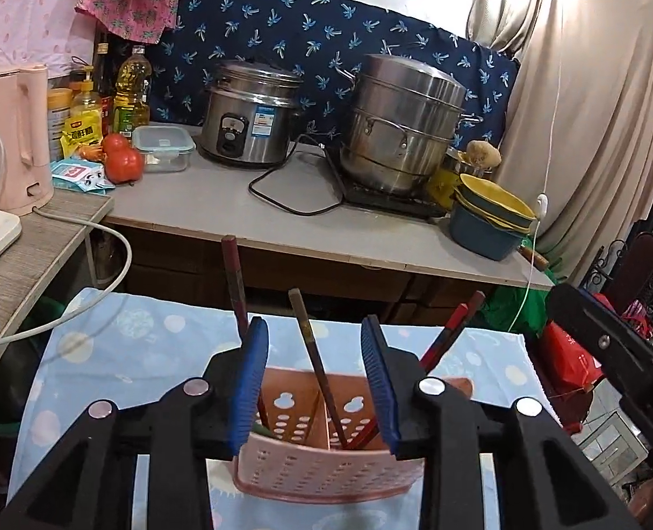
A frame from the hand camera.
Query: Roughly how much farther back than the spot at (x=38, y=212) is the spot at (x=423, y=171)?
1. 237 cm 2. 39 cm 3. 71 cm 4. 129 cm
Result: 2.
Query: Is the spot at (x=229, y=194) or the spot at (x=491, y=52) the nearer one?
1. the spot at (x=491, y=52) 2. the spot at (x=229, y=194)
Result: 2.
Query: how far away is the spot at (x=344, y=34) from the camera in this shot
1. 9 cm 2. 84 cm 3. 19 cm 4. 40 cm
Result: 2.
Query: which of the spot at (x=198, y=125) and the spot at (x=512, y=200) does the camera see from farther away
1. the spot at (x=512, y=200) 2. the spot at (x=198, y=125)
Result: 2.
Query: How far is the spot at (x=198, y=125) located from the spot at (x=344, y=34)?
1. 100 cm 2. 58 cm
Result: 2.
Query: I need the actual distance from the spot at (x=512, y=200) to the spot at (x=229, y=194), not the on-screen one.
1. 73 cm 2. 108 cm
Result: 1.
